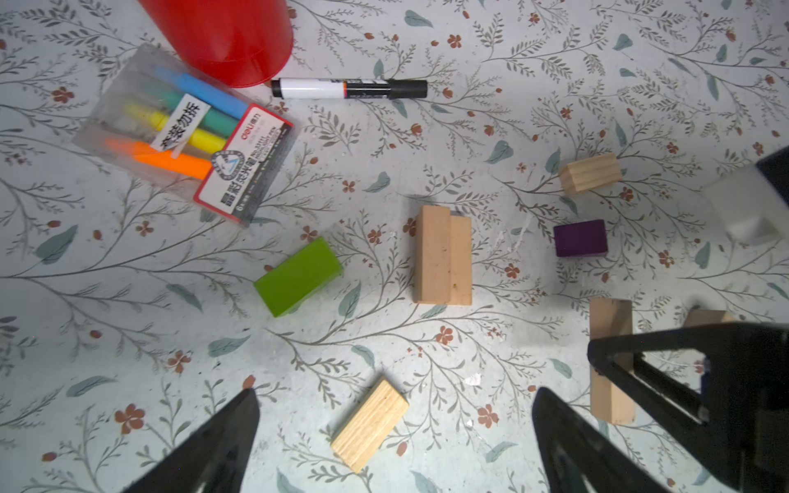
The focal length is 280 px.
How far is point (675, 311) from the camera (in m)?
0.289
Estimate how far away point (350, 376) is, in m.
0.232
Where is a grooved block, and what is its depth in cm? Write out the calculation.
Pixel: (369, 424)
Opposite edges: (354, 413), (385, 437)
Size in the image = √((385 − 354)² + (437 − 413)²) = 39 px
True size ≈ 3.0 cm
Distance = focal length × true size / size in the image = 280 × 3.0 / 39 = 21.5 cm
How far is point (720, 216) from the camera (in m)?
0.314
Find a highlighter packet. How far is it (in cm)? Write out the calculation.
Pixel: (183, 137)
Opposite edges: (158, 186), (216, 80)
Size in the image = √((216 − 158)² + (186 − 80)²) = 121 px
True size ≈ 9.6 cm
Distance = focal length × true size / size in the image = 280 × 9.6 / 121 = 22.2 cm
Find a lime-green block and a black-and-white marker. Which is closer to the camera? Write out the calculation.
Lime-green block: at (299, 276), depth ≈ 21.0 cm
Black-and-white marker: at (347, 88), depth ≈ 25.7 cm
Depths: 21.0 < 25.7
Answer: lime-green block
